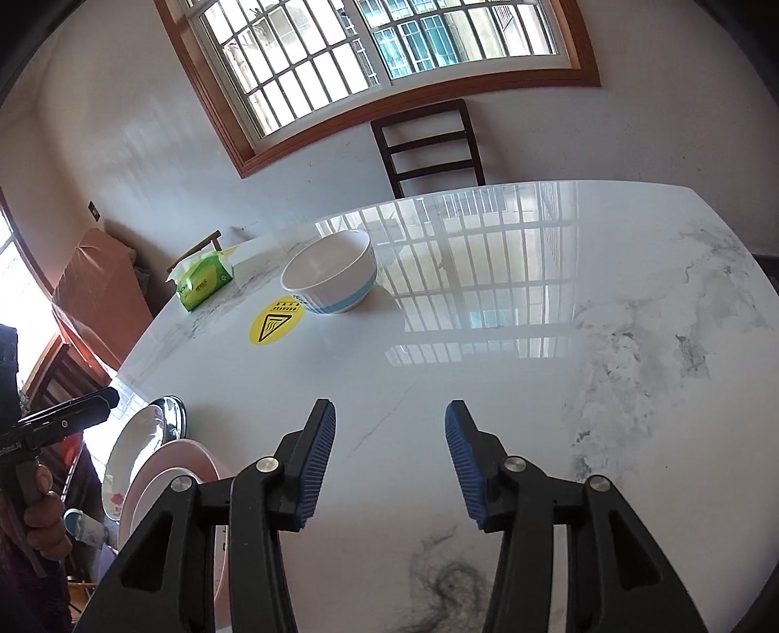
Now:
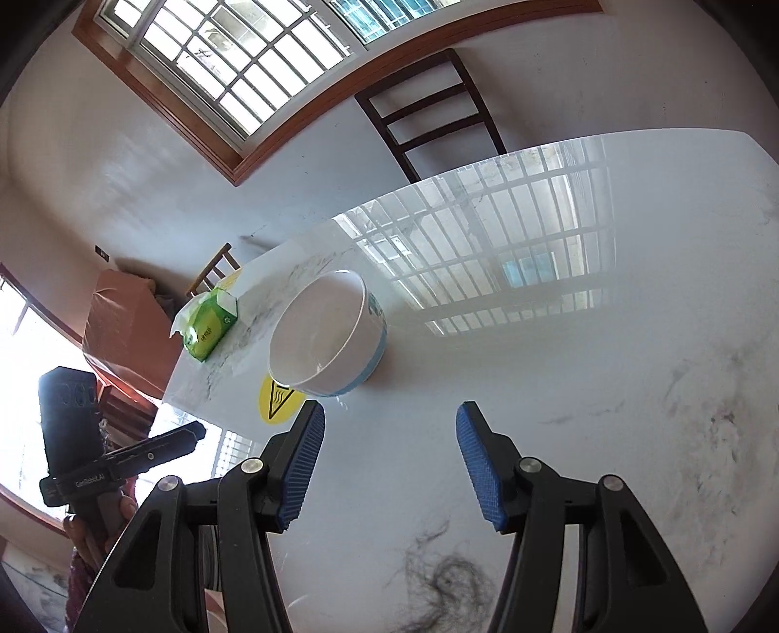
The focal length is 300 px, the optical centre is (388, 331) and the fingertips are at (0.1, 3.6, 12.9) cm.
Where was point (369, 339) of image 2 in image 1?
[364, 272]
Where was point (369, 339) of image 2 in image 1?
[364, 272]
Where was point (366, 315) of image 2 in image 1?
[367, 256]
